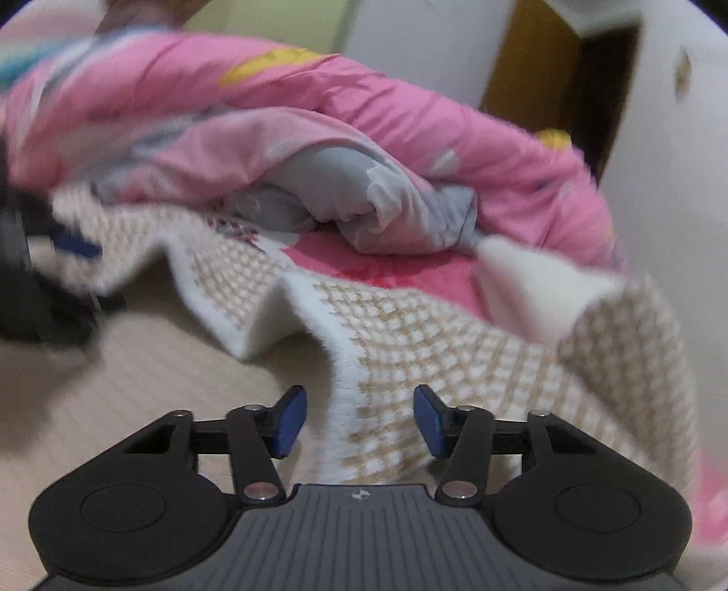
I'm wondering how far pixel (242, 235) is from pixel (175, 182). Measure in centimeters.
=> It's about 12.1 centimeters.
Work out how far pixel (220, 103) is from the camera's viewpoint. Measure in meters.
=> Around 0.376 meters.
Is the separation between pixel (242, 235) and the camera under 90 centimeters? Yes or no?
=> Yes
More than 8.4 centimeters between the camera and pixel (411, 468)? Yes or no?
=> Yes
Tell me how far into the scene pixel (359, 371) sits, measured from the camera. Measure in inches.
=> Depth: 6.2 inches.
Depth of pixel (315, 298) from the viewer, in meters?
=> The depth is 0.184 meters.
